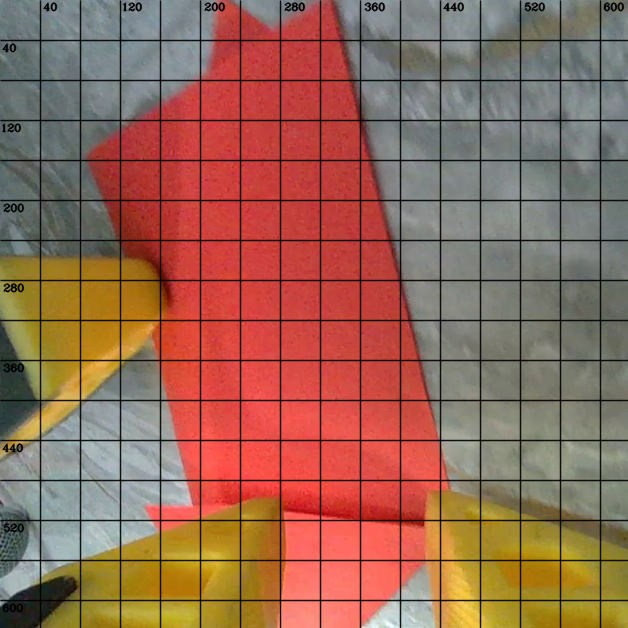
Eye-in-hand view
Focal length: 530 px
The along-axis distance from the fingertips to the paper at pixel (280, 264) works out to four centimetres.
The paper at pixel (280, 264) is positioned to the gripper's left.
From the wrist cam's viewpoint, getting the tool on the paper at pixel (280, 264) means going up.
